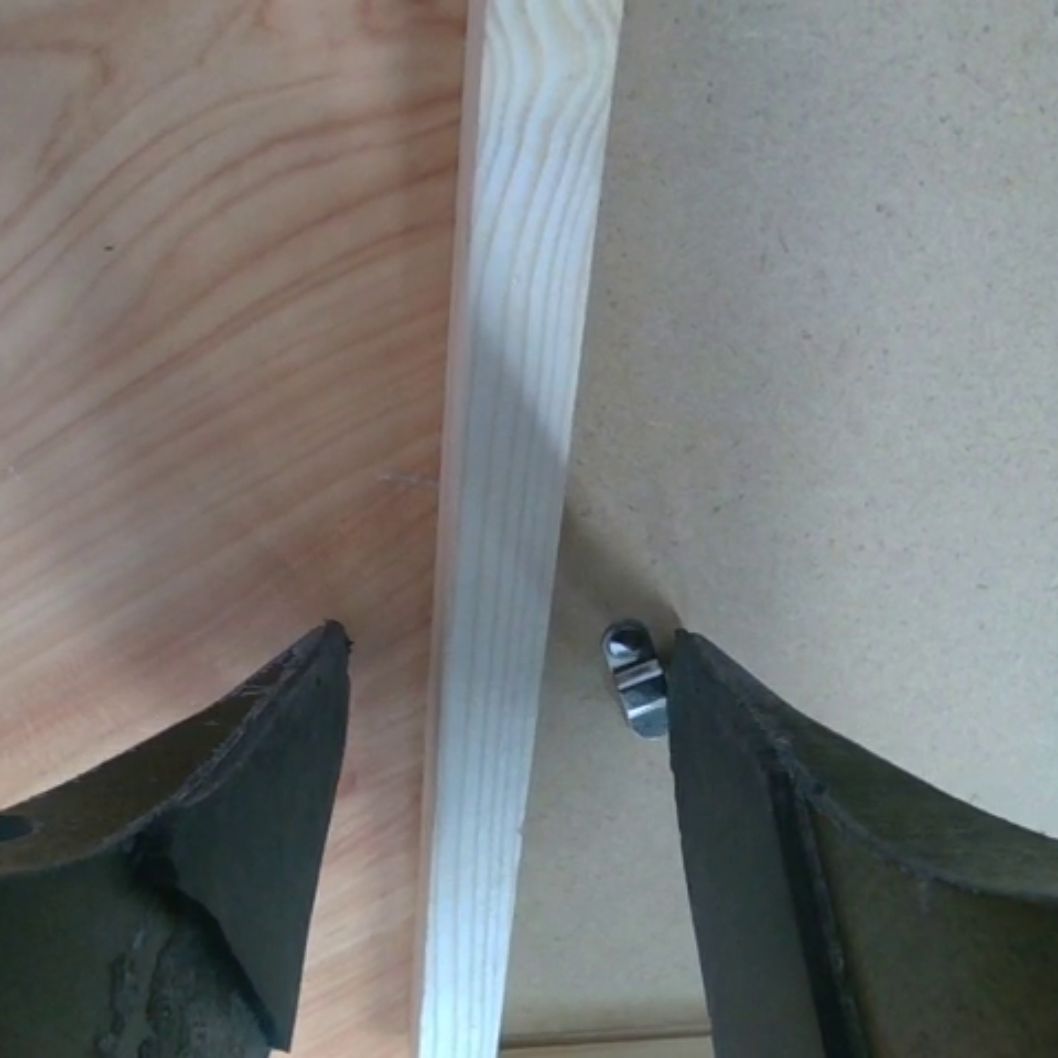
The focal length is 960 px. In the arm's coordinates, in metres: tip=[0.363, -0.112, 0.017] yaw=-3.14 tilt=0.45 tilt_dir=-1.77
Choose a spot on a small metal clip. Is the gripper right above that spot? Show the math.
Small metal clip: at (629, 649)
Going straight down, the gripper lands at: (504, 649)
Gap right in the picture: about 0.021 m
Gap up in the picture: about -0.004 m
Picture right, in the arm's axes = (cos(yaw), sin(yaw)) = (cos(-3.14), sin(-3.14)) = (-1.000, -0.002)
Picture up, in the arm's axes = (-sin(yaw), cos(yaw)) = (0.002, -1.000)
Move = gap right * picture right + gap up * picture up = 0.021 * (-1.000, -0.002) + (-0.004) * (0.002, -1.000) = (-0.021, 0.004) m
Target = tip + move = (0.363, -0.112) + (-0.021, 0.004) = (0.342, -0.108) m
Distance to move = sqrt((-0.021)^2 + 0.004^2) = 0.021 m
Lined up (within 0.02 m)? 0.021 >= 0.02, so no
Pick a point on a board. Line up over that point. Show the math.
Board: at (5, 254)
Going straight down, the gripper lands at: (504, 649)
Gap right in the picture: about -0.065 m
Gap up in the picture: about 0.060 m
Picture right, in the arm's axes = (cos(yaw), sin(yaw)) = (cos(-3.14), sin(-3.14)) = (-1.000, -0.002)
Picture up, in the arm's axes = (-sin(yaw), cos(yaw)) = (0.002, -1.000)
Move = gap right * picture right + gap up * picture up = -0.065 * (-1.000, -0.002) + 0.060 * (0.002, -1.000) = (0.065, -0.060) m
Target = tip + move = (0.363, -0.112) + (0.065, -0.060) = (0.428, -0.172) m
Distance to move = sqrt(0.065^2 + (-0.060)^2) = 0.088 m
Lined up already (within 0.02 m)? 0.088 >= 0.02, so no
